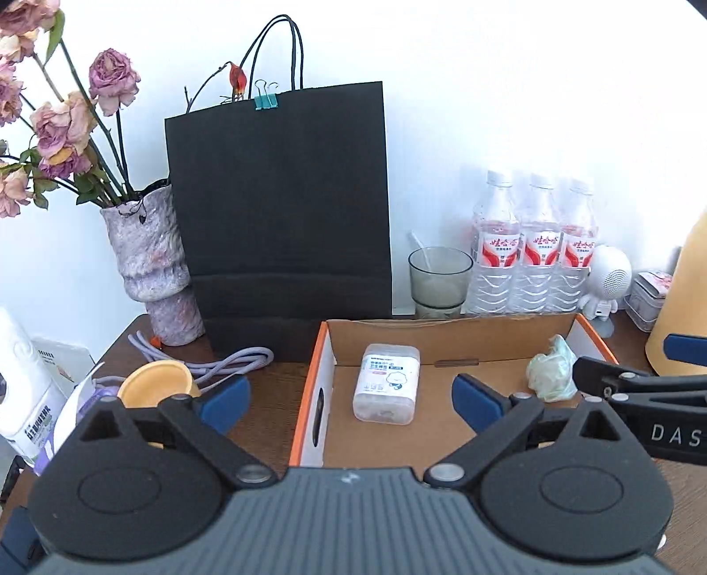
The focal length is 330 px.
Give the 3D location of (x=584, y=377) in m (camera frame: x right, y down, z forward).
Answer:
(0.121, 0.042, 0.136)

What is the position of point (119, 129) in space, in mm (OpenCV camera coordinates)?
(-265, -190, 270)

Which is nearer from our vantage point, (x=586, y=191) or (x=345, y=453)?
(x=345, y=453)

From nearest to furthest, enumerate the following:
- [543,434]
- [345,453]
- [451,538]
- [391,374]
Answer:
1. [451,538]
2. [543,434]
3. [345,453]
4. [391,374]

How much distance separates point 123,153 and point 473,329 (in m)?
0.473

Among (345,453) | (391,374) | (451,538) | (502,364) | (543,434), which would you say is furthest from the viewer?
(502,364)

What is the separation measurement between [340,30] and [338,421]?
46.9 centimetres

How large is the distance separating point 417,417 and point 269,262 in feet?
0.788

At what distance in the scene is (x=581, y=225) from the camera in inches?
14.33

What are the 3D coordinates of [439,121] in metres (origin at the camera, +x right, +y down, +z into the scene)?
(0.111, -0.222, 0.367)

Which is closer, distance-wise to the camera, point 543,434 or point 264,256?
point 543,434

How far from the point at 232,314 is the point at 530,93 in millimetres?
493

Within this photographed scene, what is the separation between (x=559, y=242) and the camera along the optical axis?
0.385 m

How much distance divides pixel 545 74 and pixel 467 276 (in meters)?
0.304

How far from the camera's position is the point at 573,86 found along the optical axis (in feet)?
0.997

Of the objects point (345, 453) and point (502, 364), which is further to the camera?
point (502, 364)

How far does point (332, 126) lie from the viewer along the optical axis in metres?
0.287

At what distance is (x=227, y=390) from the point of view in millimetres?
120

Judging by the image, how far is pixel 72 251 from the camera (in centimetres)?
52.5

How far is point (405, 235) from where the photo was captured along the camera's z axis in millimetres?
455

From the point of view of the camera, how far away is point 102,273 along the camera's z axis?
54.6 centimetres

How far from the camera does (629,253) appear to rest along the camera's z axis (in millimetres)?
413

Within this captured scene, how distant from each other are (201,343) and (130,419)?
44.1cm
